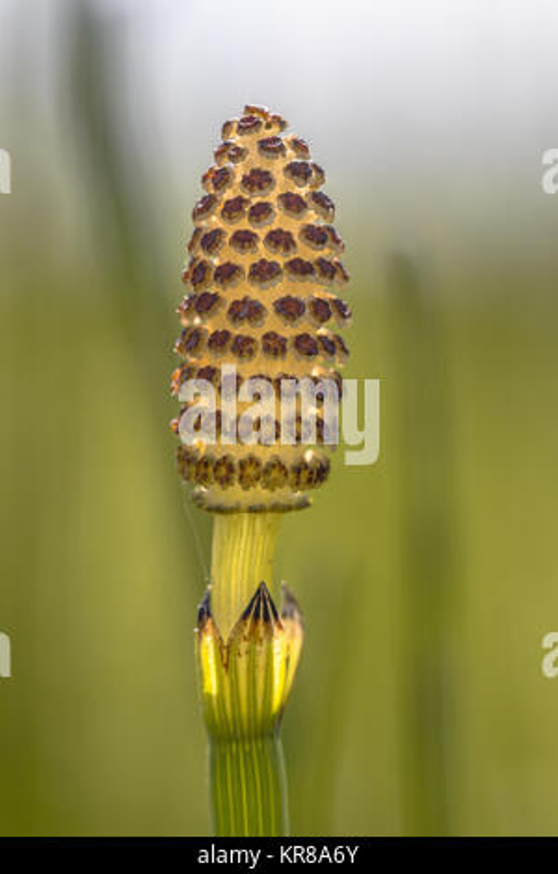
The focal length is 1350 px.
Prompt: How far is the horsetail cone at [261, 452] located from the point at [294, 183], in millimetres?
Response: 17 millimeters

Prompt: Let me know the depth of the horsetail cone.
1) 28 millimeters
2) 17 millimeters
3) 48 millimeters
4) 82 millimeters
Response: 4)

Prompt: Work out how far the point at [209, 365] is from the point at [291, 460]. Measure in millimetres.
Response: 8 millimeters

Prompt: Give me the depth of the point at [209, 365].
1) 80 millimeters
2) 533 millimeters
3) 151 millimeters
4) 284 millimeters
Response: 1)

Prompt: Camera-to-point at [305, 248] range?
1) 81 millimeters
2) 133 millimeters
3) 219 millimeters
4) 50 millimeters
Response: 1)

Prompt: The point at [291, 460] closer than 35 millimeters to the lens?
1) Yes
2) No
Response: 2)

